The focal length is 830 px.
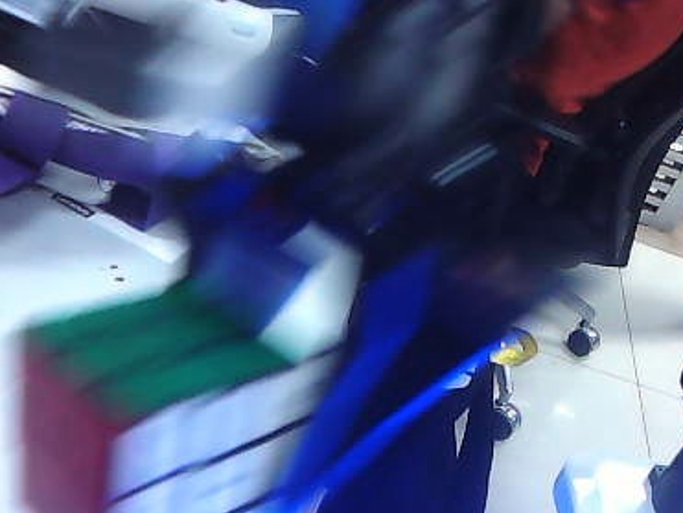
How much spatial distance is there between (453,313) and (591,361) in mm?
1706

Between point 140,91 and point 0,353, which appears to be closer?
point 0,353

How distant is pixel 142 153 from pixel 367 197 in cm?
37.2

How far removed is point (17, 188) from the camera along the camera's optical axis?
56.3 cm

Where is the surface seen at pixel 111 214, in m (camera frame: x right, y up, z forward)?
(-0.157, 0.029, 0.596)

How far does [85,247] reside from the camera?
0.567m

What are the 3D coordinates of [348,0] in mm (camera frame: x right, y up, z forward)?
(7, 242, 787)

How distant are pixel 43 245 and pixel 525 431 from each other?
4.083ft

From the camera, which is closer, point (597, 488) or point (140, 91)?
point (597, 488)

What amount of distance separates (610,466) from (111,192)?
1.262ft

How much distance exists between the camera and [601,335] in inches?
76.02

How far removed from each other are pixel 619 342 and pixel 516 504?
0.617 meters

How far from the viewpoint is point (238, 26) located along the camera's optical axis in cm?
66.7

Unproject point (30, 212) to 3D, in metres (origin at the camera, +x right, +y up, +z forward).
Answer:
(-0.204, 0.030, 0.577)

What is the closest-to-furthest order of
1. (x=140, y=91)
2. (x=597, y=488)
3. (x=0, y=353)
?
(x=0, y=353)
(x=597, y=488)
(x=140, y=91)

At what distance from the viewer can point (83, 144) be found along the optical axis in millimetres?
558

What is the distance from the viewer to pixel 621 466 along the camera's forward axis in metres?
0.545

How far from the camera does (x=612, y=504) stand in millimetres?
517

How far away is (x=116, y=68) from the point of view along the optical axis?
0.622 m

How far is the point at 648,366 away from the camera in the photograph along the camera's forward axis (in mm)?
1889

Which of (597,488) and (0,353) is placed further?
(597,488)

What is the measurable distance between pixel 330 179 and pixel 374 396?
65 mm

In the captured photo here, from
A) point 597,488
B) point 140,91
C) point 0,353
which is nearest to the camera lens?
point 0,353
